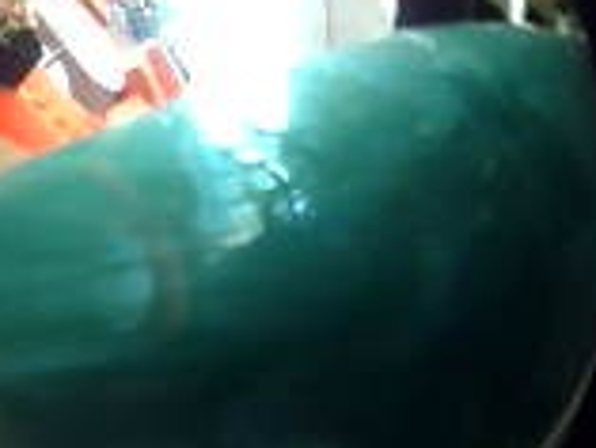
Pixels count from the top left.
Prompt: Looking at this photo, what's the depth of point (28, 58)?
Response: About 41.1 cm.

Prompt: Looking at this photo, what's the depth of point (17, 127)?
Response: About 42.9 cm.

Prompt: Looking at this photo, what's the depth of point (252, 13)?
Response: About 437.5 cm.

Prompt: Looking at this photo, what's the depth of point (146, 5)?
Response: About 394.5 cm.

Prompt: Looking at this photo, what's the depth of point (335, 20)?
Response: About 432.1 cm.

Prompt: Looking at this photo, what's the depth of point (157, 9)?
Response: About 407.4 cm.

